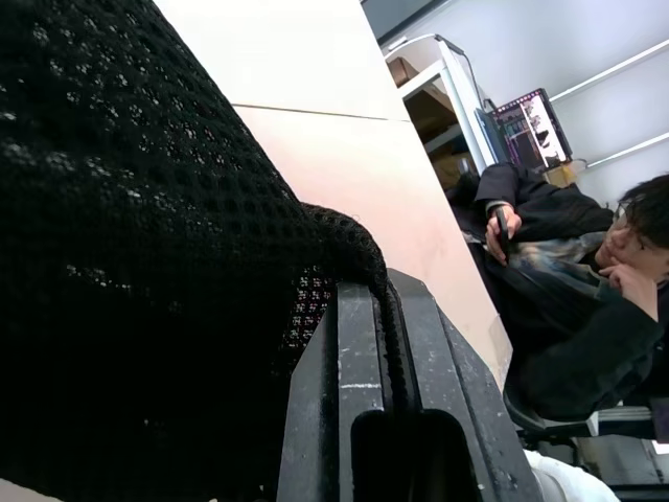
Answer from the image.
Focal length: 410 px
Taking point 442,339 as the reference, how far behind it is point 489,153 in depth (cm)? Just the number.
114.8
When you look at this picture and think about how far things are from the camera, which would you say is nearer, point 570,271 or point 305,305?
point 305,305
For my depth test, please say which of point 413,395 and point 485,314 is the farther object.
point 485,314
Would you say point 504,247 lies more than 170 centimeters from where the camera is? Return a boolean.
false
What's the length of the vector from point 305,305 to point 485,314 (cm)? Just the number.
56.6
